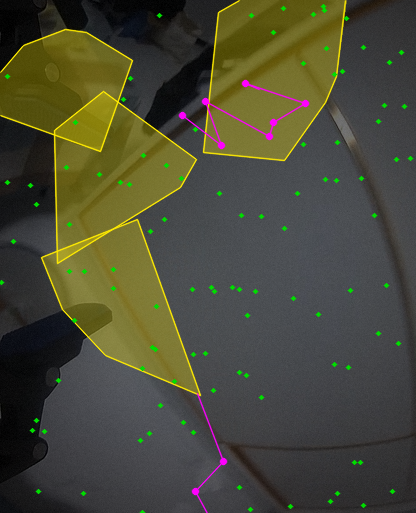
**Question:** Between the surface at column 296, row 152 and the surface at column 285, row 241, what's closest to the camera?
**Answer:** the surface at column 296, row 152

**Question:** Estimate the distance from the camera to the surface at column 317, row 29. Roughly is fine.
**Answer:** 23 centimeters

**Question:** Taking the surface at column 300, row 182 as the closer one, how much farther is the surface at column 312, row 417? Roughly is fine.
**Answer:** 16 centimeters

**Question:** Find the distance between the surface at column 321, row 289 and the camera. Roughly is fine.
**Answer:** 38 centimeters

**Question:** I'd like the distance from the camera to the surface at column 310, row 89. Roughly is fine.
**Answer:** 28 centimeters

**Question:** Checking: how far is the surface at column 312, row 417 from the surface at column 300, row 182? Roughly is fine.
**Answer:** 49 centimeters

